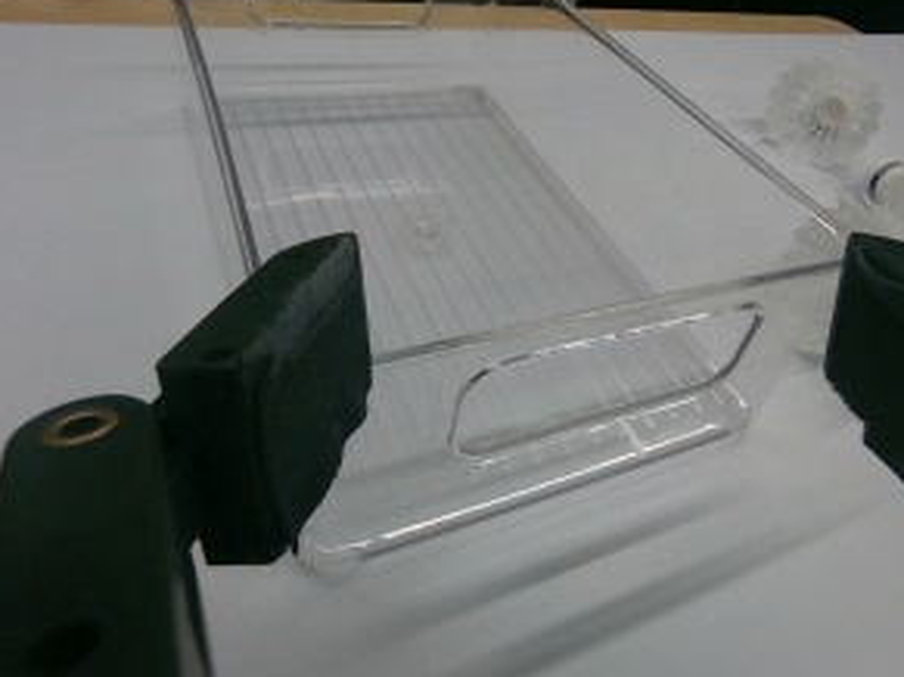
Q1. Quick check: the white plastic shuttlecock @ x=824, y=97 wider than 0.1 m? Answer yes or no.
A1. No.

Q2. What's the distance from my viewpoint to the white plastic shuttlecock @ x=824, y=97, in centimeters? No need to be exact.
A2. Looks like 40 cm.

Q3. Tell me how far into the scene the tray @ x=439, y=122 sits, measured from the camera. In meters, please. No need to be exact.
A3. Close to 0.35 m.

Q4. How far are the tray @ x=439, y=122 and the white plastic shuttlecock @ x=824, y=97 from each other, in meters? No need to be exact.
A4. Just about 0.23 m.

